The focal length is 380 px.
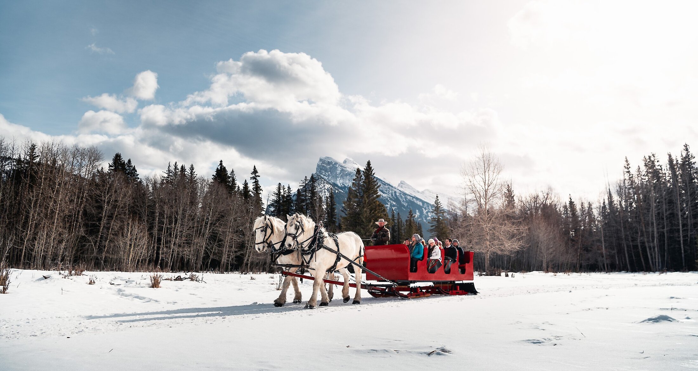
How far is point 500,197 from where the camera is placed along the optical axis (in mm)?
30984

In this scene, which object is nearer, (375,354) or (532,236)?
(375,354)

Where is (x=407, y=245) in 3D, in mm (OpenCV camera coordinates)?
(1883, 1955, 12211)

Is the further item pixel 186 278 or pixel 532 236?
pixel 532 236

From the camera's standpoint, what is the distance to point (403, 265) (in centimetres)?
1078

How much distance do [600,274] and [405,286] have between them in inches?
1296

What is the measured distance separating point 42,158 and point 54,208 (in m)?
4.01

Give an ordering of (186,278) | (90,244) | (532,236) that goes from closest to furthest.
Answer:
(186,278), (90,244), (532,236)

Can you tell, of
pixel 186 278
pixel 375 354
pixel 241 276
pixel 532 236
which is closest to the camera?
pixel 375 354

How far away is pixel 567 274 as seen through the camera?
31.4m

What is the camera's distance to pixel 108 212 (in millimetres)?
33875

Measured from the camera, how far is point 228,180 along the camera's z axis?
57.3 metres

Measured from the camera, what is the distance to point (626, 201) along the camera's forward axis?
2000 inches

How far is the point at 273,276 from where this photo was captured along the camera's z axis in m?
19.2

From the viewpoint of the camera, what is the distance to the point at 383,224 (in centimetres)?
1224

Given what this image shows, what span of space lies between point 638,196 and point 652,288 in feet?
144

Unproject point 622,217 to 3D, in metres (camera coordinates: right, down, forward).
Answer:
(37.26, 4.30, 51.41)

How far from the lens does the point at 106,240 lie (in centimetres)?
3450

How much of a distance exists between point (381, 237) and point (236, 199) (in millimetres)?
33294

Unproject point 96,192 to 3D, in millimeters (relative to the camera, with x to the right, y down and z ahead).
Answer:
(-22736, 642, 33969)

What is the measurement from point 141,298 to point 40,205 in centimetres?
2388

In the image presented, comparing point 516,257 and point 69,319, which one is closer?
point 69,319

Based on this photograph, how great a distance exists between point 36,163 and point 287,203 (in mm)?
34351
